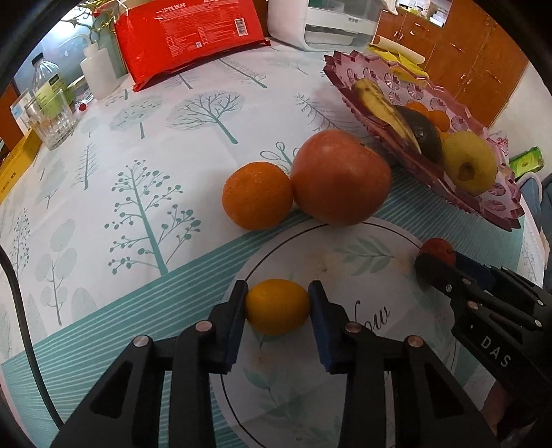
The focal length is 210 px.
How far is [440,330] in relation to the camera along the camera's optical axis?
12.1 centimetres

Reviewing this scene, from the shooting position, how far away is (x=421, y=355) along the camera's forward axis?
0.178 ft

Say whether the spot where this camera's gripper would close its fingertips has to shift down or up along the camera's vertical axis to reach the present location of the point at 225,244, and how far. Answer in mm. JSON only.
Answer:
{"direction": "up", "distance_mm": 27}

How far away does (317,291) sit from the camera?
10.6 centimetres

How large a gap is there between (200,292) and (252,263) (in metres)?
0.04

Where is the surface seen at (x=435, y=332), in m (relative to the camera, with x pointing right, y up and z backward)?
(0.130, -0.080, -0.121)

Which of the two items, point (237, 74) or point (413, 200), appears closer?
point (413, 200)

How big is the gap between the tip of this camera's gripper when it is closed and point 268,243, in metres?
0.03

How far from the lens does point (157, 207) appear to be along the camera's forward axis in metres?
0.15

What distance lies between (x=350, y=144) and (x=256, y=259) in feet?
0.31

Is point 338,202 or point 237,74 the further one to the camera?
point 237,74

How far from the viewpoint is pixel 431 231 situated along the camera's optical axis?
0.522ft

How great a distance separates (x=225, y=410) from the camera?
9.5 centimetres

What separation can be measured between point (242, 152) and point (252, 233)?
80 mm

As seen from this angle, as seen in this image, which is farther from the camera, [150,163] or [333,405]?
[150,163]

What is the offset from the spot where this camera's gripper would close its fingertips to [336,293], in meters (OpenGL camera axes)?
(0.041, -0.005, -0.002)

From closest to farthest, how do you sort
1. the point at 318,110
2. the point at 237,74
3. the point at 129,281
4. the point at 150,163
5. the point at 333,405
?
the point at 333,405 → the point at 129,281 → the point at 150,163 → the point at 318,110 → the point at 237,74

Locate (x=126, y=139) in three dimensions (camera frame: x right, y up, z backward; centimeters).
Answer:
(-17.5, 11.1, -18.6)

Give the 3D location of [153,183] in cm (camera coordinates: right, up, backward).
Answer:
(-10.6, 4.4, -16.0)

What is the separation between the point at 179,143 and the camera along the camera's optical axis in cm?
18.2

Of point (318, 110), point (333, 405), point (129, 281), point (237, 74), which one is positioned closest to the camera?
point (333, 405)

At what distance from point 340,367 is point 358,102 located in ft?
0.50

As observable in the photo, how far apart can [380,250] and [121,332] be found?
201 millimetres

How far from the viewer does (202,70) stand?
0.27 metres

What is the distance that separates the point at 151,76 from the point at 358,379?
408mm

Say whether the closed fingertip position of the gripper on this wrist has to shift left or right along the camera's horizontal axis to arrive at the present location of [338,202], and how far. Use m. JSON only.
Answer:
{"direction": "right", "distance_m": 0.037}

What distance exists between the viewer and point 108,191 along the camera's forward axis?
15.5 centimetres
